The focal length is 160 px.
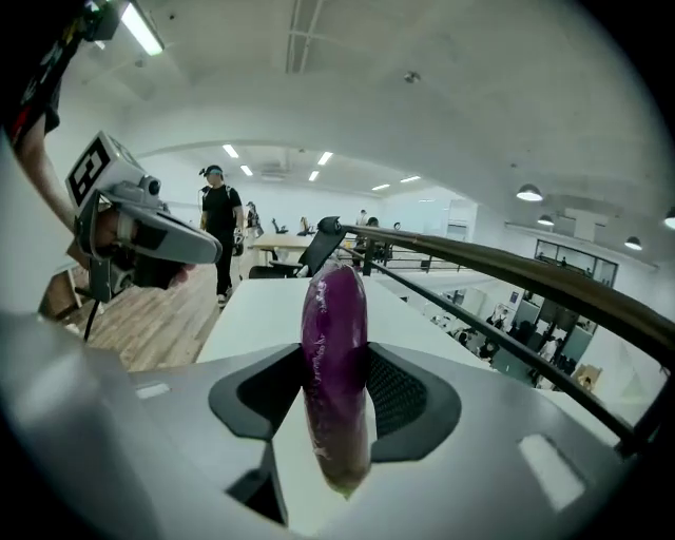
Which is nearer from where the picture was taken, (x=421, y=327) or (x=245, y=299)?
(x=421, y=327)

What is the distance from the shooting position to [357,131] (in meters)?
2.040

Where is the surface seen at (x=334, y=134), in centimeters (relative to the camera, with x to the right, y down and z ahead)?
(-4.6, -203.9, 200.5)

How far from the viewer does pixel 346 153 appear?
7.169ft

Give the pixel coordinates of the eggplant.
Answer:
(335, 360)

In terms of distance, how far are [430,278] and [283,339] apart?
152.16 inches

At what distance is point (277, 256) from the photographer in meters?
1.525

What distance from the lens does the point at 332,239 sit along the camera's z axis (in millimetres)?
1379

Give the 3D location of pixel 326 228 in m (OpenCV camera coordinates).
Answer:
(-0.109, -0.383, 1.490)

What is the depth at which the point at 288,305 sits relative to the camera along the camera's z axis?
0.484 metres

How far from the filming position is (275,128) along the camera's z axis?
1.743m

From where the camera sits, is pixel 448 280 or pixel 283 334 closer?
pixel 283 334

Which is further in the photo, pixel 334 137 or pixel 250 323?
pixel 334 137

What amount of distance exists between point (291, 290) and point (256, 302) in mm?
141

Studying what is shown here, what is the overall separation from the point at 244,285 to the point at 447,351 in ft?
2.309

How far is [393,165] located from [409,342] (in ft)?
9.717

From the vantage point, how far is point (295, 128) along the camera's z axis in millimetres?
1821

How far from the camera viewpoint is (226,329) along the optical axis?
1.091 feet
